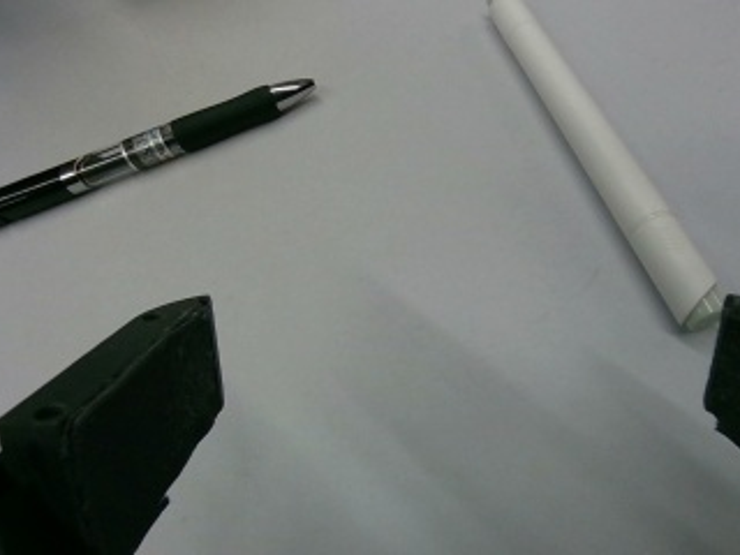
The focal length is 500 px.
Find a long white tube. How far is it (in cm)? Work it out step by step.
Position in the image: (674, 262)
Edge pixels: (587, 170), (626, 146)
Span in pixels = √((626 − 587)² + (170 − 146)²) = 46 px
Real span ≈ 1.2 cm
Depth = focal length × real span ÷ span in pixels = 500 × 1.2 ÷ 46 = 13.0 cm
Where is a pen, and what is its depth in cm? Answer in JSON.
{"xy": [10, 202], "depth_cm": 17.9}
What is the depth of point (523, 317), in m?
0.134
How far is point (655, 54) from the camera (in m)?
0.174
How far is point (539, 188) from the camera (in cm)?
15.4
